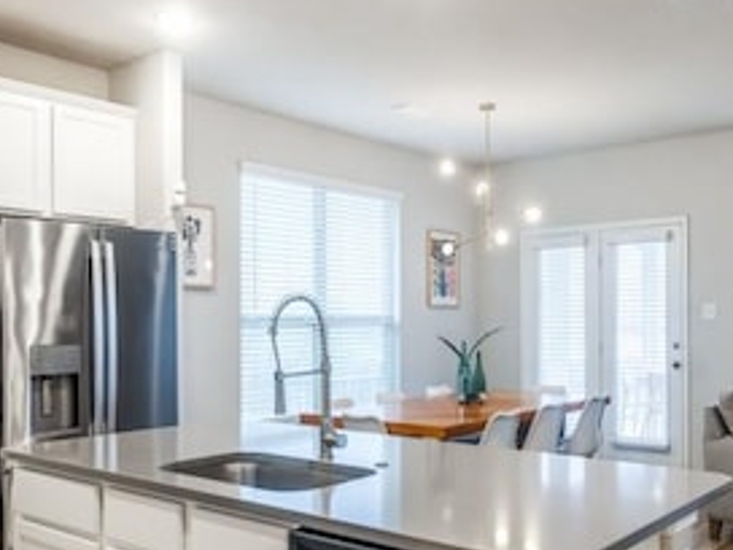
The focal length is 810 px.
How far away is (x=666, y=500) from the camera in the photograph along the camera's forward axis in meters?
1.78

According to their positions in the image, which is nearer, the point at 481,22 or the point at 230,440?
the point at 230,440

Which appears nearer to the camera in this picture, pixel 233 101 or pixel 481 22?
pixel 481 22

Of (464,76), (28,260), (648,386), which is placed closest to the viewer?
(28,260)

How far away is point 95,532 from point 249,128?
3.63 meters

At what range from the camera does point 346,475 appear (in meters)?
2.36

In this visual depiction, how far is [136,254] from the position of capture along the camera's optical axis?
4.12 m

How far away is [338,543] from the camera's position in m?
1.71

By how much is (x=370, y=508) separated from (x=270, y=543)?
253 millimetres

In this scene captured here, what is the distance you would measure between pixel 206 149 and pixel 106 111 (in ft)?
3.14

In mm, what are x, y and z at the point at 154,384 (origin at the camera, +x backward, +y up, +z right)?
(-4170, -553, -1023)

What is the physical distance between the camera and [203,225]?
527 centimetres

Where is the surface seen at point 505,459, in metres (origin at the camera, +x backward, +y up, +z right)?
(-2.38, -0.56, 0.43)

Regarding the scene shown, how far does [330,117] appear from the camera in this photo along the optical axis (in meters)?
5.81

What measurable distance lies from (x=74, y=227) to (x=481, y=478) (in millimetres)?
2535

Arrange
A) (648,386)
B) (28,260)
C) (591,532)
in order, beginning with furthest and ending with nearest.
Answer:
(648,386), (28,260), (591,532)

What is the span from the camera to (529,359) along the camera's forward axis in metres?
7.10

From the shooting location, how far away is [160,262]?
4.24 meters

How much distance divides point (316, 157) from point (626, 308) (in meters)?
2.78

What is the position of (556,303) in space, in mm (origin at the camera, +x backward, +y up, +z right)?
(-6951, -257, 1699)

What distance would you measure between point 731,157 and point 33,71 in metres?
4.67

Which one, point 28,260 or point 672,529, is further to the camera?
point 28,260

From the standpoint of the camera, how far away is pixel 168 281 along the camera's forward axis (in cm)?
429
